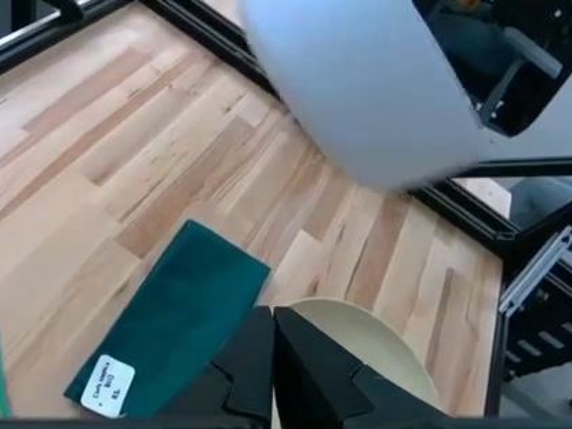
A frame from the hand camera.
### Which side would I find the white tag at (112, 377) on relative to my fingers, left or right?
Left.

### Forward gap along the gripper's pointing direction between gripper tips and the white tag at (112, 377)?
0.241 meters.

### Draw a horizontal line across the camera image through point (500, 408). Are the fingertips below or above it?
Above.

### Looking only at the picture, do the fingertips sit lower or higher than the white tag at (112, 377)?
Higher.

